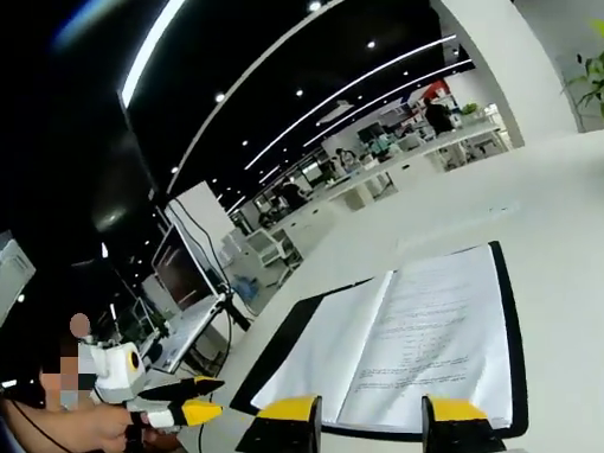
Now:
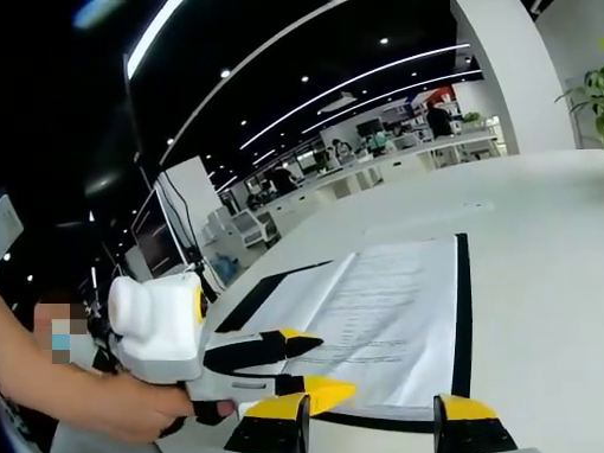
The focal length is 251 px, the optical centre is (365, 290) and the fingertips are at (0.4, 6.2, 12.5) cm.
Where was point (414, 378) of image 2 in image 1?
[479, 393]
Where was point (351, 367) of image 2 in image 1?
[417, 388]
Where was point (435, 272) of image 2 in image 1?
[478, 285]
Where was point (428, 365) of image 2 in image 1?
[490, 380]
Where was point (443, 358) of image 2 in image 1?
[503, 371]
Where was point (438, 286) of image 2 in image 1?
[484, 299]
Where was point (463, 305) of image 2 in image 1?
[510, 315]
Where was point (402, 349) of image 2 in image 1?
[463, 367]
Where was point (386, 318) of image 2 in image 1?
[442, 337]
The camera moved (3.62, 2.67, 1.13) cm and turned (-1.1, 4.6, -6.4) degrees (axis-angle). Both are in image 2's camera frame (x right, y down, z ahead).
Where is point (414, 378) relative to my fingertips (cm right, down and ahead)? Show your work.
Same point in image 1: (479, 393)
Lens distortion: too large to triangulate
Depth ≈ 18.9 cm
Right of the camera ≈ 3.9 cm
Down from the camera ≈ 7.0 cm
From the fingertips = (right, down, depth) - fingertips = (3.9, 7.0, 18.9) - (0.4, 6.2, 12.5) = (3.5, 0.8, 6.4) cm
Would closing now pinch that exact spot? no
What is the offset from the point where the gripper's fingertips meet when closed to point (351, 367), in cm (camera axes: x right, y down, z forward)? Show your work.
Same point in image 1: (417, 388)
Lens distortion: too large to triangulate
Depth ≈ 22.8 cm
Right of the camera ≈ -1.4 cm
Down from the camera ≈ 7.2 cm
From the fingertips = (right, down, depth) - fingertips = (-1.4, 7.2, 22.8) - (0.4, 6.2, 12.5) = (-1.8, 1.0, 10.3) cm
Would closing now pinch that exact spot? no
